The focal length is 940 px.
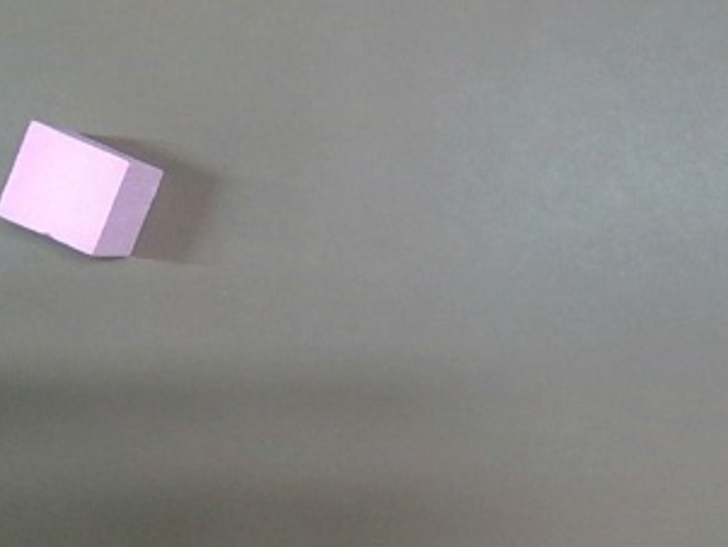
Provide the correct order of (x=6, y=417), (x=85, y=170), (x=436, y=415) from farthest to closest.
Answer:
(x=6, y=417) → (x=436, y=415) → (x=85, y=170)

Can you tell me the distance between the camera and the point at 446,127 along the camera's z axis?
0.601 metres

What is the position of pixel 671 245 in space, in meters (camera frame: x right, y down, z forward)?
(0.197, -0.018, 0.583)

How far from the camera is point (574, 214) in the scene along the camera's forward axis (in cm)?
59.1

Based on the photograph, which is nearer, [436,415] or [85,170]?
[85,170]

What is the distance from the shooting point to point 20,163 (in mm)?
578

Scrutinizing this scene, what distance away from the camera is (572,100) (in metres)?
0.589

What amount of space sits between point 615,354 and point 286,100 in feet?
0.871

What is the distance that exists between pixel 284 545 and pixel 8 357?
22.0 cm

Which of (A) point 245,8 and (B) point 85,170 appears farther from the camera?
(A) point 245,8

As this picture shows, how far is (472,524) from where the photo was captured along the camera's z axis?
1.994ft

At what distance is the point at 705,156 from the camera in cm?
57.8

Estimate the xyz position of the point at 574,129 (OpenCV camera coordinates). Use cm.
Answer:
(13.4, -9.1, 59.0)

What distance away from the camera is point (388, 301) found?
24.06 inches

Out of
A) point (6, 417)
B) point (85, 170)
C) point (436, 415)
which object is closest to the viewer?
point (85, 170)

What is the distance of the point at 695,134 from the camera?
578mm

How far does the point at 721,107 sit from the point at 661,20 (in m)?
0.066

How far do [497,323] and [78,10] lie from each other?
33.0cm

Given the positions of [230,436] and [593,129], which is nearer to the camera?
[593,129]

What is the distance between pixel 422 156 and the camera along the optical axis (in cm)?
60.5

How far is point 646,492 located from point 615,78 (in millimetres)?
268

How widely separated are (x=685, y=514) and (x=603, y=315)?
14.4cm

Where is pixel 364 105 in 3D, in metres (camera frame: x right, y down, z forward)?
(0.002, -0.105, 0.609)
